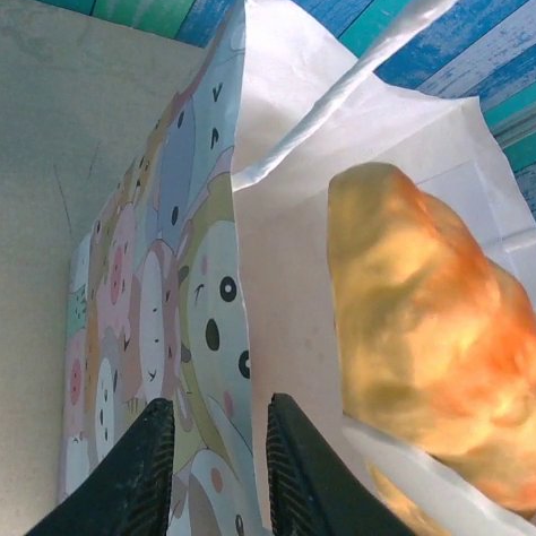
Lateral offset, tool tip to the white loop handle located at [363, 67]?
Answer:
3.5 centimeters right
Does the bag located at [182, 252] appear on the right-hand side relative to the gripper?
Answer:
no
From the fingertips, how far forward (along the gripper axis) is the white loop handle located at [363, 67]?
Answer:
about 4.7 centimeters
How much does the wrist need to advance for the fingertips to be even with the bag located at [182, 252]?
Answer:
about 4.4 centimeters
